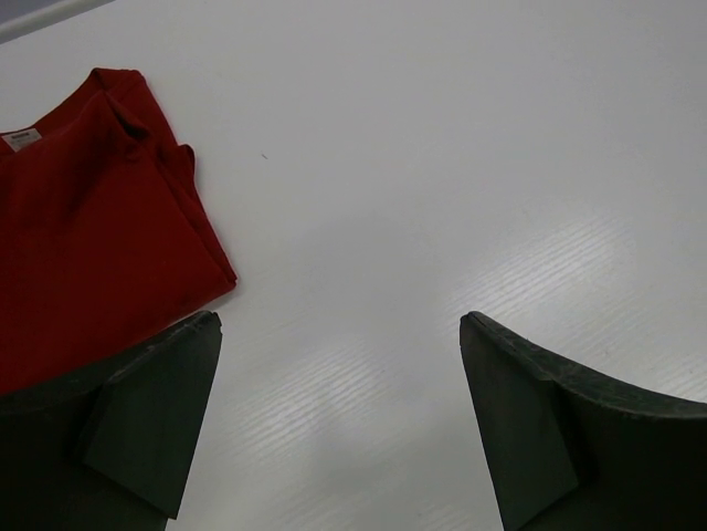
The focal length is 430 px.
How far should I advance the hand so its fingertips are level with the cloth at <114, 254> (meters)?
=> 0.120 m
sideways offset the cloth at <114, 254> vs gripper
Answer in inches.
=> 6.5 in left
